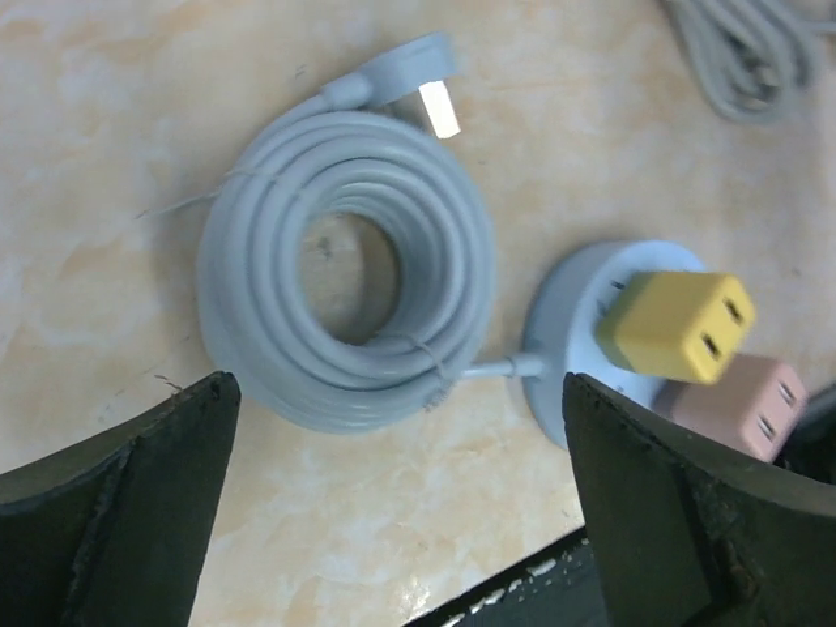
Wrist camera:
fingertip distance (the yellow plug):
12.4 cm
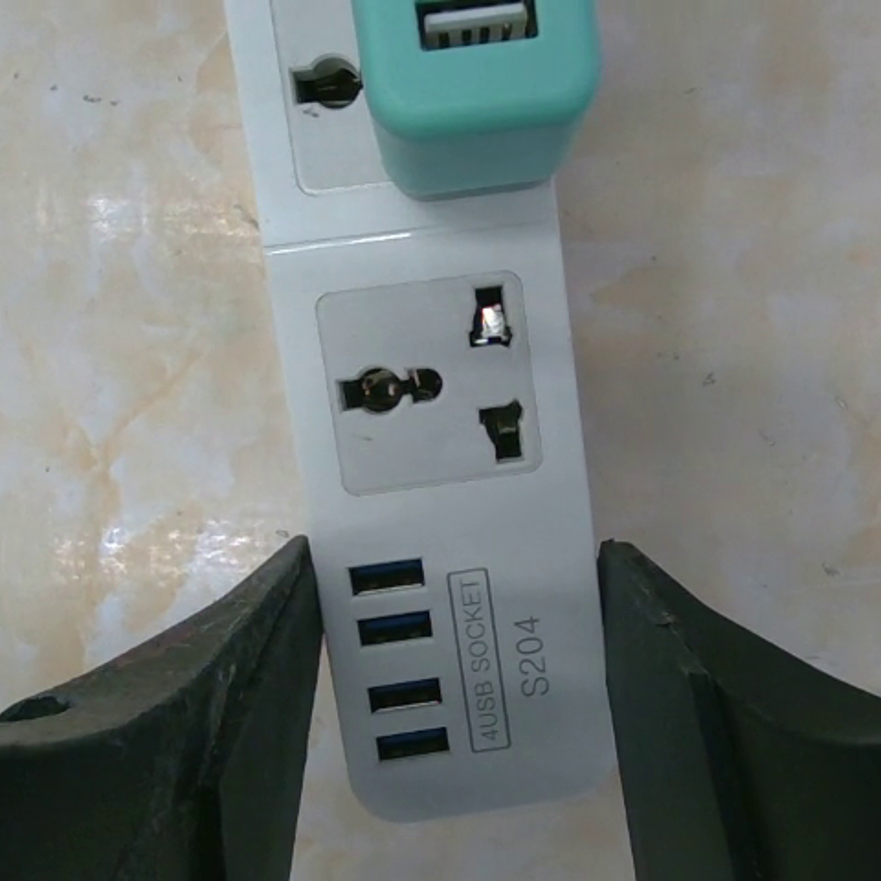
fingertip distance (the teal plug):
9.0 cm
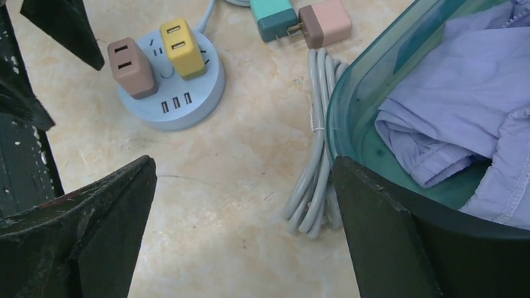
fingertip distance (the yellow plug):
18.3 cm
